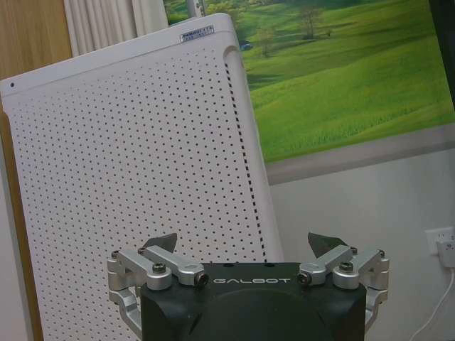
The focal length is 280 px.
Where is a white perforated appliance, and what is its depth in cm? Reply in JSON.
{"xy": [135, 138], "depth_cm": 57.6}
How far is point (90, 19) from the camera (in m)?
1.01
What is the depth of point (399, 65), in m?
0.96
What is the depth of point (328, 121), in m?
1.01
